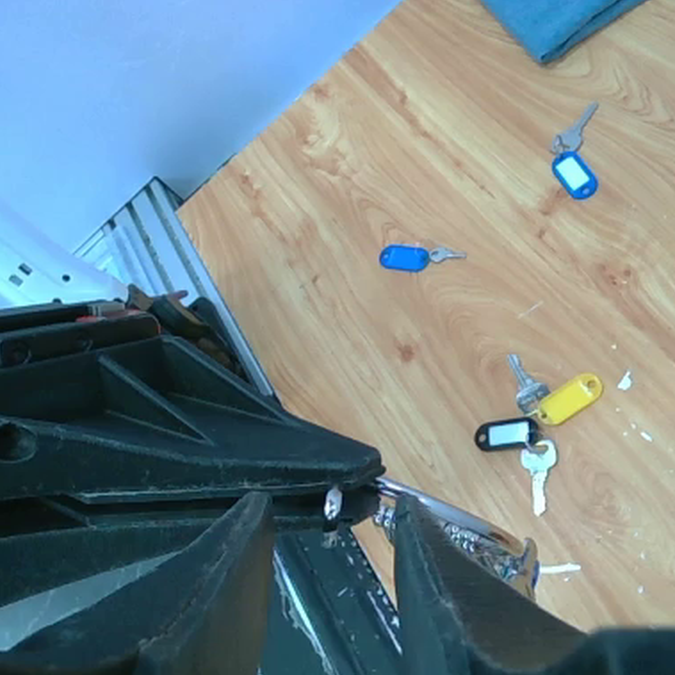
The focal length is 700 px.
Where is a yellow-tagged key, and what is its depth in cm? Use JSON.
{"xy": [583, 390], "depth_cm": 48.6}
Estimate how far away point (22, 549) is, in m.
0.152
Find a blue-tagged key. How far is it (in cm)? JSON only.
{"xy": [570, 168], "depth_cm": 54.9}
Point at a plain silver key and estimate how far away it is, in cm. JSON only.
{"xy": [535, 462], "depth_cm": 49.0}
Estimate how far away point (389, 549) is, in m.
0.520
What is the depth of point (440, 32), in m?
0.673
